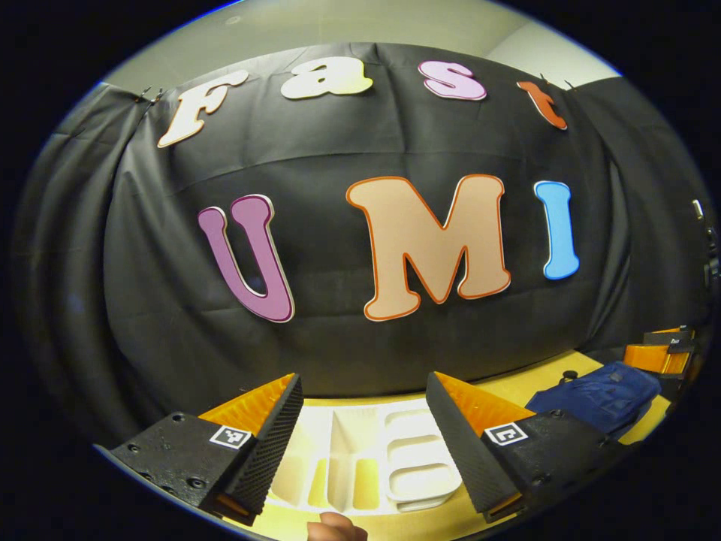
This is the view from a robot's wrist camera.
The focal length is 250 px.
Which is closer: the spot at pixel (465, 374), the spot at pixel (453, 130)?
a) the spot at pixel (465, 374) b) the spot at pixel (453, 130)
b
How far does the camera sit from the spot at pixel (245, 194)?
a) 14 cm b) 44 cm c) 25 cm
b
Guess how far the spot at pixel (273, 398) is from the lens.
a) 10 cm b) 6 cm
a
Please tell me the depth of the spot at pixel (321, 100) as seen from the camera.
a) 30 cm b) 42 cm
b
